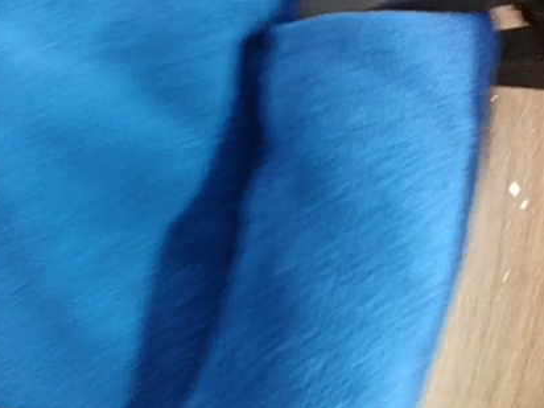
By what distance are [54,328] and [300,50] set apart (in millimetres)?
84

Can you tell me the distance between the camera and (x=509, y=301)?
0.139 metres

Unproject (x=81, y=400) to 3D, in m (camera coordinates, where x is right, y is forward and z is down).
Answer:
(-0.044, 0.089, 0.046)

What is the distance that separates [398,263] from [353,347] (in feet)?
0.058

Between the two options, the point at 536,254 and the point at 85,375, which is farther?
the point at 536,254

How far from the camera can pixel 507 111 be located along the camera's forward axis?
15.4 cm

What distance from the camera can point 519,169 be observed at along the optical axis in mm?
150

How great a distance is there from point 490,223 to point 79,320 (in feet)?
0.428

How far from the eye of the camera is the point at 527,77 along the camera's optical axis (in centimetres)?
10.0

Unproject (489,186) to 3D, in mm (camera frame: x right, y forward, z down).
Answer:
(76, 144, -7)

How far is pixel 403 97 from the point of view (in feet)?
0.274

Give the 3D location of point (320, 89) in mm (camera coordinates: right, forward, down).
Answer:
(10, 89, -24)

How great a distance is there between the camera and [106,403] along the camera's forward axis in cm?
9.1

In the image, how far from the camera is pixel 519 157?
15.1 centimetres

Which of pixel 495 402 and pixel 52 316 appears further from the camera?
pixel 495 402

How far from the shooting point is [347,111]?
8.6 cm

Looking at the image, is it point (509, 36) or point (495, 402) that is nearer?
point (509, 36)

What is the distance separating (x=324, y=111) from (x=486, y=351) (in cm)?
10.2

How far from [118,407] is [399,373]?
6.4 centimetres

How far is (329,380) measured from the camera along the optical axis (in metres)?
0.076
